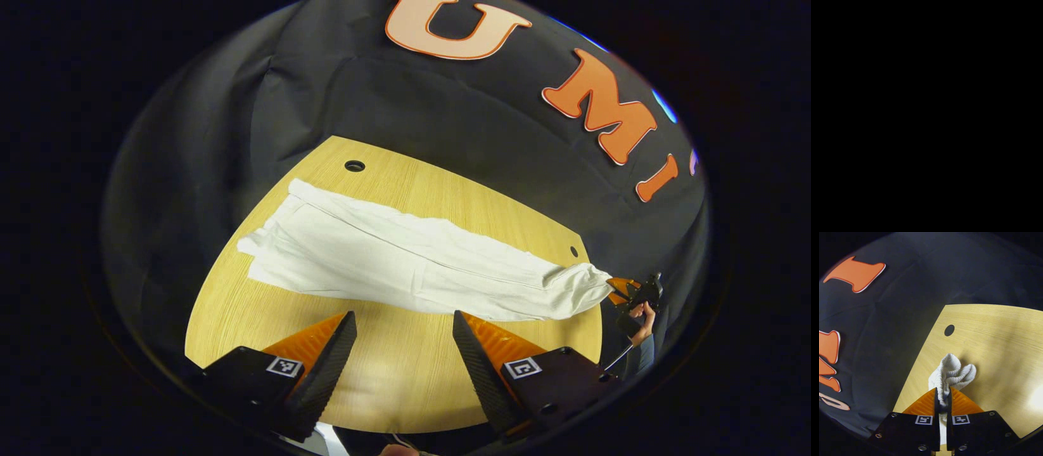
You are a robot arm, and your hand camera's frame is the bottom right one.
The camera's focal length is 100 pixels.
Is the table at pixel 1021,341 in front of the surface at 882,392, as seen from the camera? Answer: Yes
How far does the camera sit from the surface at 1008,357 in cm? Answer in a sentence. Answer: In this image, the depth of the surface at 1008,357 is roughly 16.6 centimetres.
Determine whether the surface at 923,331 is positioned at a distance of less than 30 centimetres from the camera. Answer: No
How do the surface at 919,314 and the surface at 1003,347 compare, which is closer to the camera? Answer in a sentence. Answer: The nearer to the camera, of the surface at 919,314 and the surface at 1003,347, is the surface at 1003,347.
Let me know the depth of the surface at 933,316. (in cm) Answer in a sentence. Answer: The distance from the camera to the surface at 933,316 is 49.2 centimetres.
So how far away from us is the surface at 984,379 in this picture in cm? Answer in a sentence. Answer: Looking through the camera, the surface at 984,379 is about 19.1 centimetres away.
Length of the straight line joining the surface at 923,331 and the surface at 1003,347 in cm? Answer in a sentence. Answer: The vector from the surface at 923,331 to the surface at 1003,347 has a length of 37.6 centimetres.
